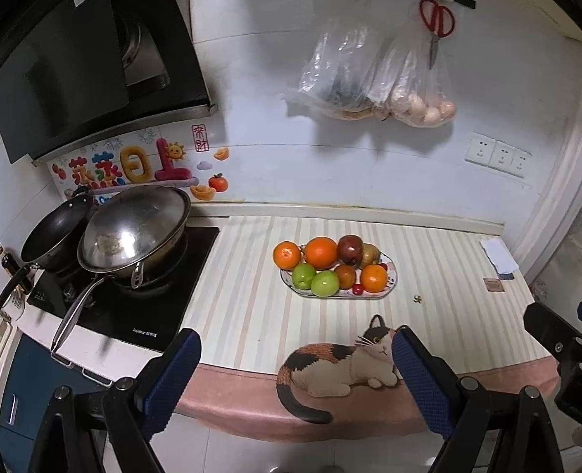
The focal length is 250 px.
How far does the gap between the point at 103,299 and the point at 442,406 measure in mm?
751

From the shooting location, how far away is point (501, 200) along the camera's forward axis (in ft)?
2.097

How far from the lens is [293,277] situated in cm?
54.5

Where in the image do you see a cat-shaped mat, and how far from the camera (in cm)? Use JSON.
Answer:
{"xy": [343, 367], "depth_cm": 43.1}

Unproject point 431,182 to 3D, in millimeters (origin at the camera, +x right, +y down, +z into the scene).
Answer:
(408, -166, 651)

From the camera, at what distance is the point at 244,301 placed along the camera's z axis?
1.811 feet

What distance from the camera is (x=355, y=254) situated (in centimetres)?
52.8

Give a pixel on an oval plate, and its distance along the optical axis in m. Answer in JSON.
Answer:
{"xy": [388, 289], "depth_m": 0.538}

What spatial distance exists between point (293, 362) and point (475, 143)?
726mm

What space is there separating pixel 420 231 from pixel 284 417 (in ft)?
2.122

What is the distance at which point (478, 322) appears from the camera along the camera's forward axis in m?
0.474

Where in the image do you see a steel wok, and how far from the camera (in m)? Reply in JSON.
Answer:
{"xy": [134, 230], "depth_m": 0.471}

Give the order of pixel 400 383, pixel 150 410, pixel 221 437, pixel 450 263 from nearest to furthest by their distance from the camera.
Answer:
pixel 150 410 < pixel 400 383 < pixel 450 263 < pixel 221 437

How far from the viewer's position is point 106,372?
0.397 meters

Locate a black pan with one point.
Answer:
(56,234)

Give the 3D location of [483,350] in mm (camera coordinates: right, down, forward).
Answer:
(448, 252, 418)

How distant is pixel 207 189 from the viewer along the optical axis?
2.449 ft

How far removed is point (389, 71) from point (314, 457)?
1367 mm

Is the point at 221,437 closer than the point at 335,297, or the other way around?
the point at 335,297

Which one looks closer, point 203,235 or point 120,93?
point 120,93

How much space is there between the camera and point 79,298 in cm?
36.7

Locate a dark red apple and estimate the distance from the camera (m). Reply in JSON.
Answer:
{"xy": [350, 249], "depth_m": 0.530}
